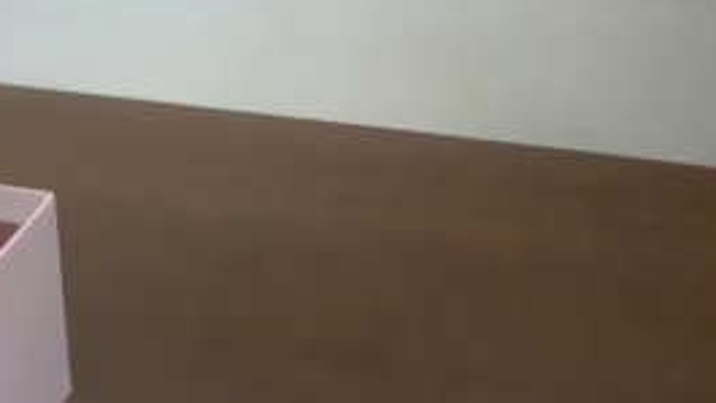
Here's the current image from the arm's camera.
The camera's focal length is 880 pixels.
What's the camera's distance to the spot at pixel <87, 6>? Approx. 23.7 inches
So how far is the spot at pixel <693, 298> from the spot at pixel <87, 6>? Approx. 16.9 inches
So how far is the spot at pixel <122, 74> from the spot at pixel <225, 277>? Approx. 9.5 inches
Is the spot at pixel <503, 233> less than 40 inches away from where the picture was taken? (Y/N) Y
Is the camera closer to the spot at pixel <568, 112> than to the spot at pixel <528, 320>? (Y/N) N
depth from camera for the spot at pixel <693, 298> Approx. 18.6 inches
Depth estimate for the spot at pixel <225, 277>, please. Approx. 17.6 inches
Range to the spot at pixel <122, 74>? Approx. 24.6 inches
